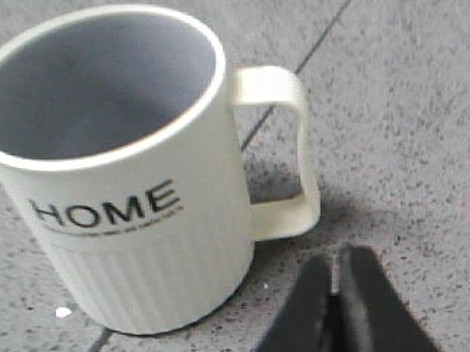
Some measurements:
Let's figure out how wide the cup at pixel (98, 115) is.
9.6 cm
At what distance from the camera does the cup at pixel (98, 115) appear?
26.6 cm
